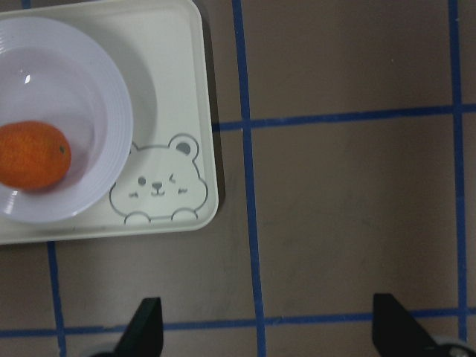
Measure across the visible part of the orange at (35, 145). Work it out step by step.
True size ≈ 7.2 cm
Edge pixels: (35, 121), (35, 189)
Apparent size = 189 - 121 = 68 px
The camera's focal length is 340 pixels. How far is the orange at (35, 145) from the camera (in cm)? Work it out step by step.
Depth = focal length × true size / apparent size = 340 × 7.2 / 68 = 36.0 cm
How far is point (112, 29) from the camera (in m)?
0.388
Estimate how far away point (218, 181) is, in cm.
40.0
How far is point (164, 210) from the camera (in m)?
0.403
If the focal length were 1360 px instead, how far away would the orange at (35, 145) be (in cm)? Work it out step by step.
Depth = focal length × true size / apparent size = 1360 × 7.2 / 68 = 144.0 cm
